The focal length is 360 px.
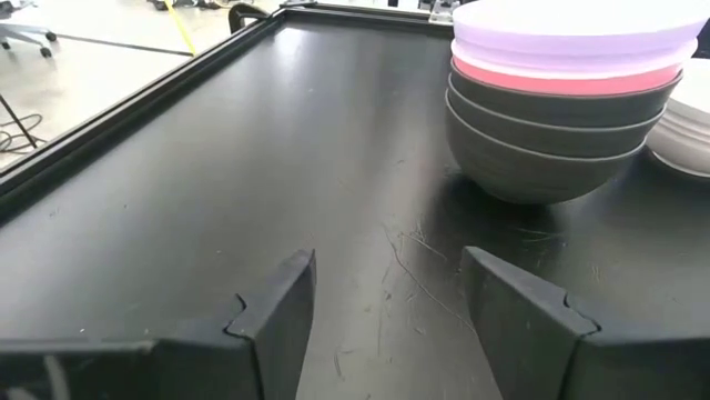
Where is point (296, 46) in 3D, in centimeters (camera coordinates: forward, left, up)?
(60.2, 10.3, 26.4)

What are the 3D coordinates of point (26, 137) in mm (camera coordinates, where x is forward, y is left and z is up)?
(1938, 1811, 360)

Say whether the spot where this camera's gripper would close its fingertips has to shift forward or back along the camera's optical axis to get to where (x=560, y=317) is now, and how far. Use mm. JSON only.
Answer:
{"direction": "back", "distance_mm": 46}

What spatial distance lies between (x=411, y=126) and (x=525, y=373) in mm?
362

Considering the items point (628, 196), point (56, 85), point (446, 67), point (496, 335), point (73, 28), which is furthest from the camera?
point (73, 28)

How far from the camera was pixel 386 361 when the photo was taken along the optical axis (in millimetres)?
210

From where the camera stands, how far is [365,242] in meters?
0.279

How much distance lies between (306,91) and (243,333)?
449 millimetres

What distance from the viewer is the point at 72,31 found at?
3350mm

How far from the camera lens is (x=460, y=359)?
0.212 meters

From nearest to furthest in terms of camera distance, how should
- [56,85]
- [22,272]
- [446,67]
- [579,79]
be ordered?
1. [579,79]
2. [22,272]
3. [446,67]
4. [56,85]

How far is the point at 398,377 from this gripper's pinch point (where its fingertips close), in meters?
0.124

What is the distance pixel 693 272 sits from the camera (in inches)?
10.42

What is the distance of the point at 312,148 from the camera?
0.375 m

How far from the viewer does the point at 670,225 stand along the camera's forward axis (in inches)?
11.88

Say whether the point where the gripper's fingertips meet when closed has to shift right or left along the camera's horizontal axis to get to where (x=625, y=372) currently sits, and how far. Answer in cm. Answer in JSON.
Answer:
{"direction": "right", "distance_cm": 2.7}

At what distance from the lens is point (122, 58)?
2.900m

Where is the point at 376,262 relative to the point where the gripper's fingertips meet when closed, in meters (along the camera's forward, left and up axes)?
(0.156, -0.004, -0.025)

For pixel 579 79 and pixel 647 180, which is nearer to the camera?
pixel 579 79

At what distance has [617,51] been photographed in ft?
0.653

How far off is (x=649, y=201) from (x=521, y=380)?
343 millimetres

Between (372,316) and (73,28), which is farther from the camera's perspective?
(73,28)

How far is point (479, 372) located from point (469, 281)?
137mm

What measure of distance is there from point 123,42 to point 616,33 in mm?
3956

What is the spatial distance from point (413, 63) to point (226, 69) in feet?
0.921

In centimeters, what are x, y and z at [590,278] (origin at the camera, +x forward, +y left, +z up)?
(25.9, -16.9, -5.4)

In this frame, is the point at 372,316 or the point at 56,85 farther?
the point at 56,85
